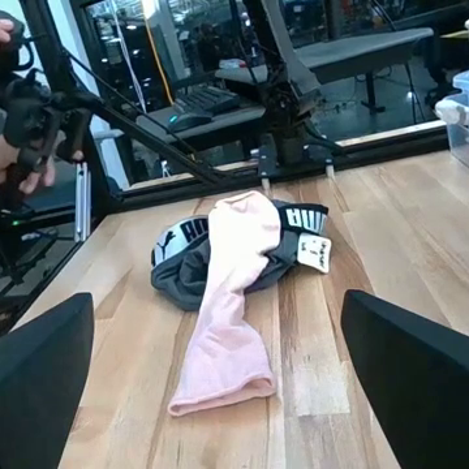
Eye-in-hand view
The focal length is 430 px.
the pink cloth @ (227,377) offset from fingertips	right by 2.4 cm / down by 16.1 cm / forward by 17.3 cm
fingertip approach offset of the white paper tag	33.0 cm
lateral gap from the jaws to the white paper tag	right by 13.1 cm
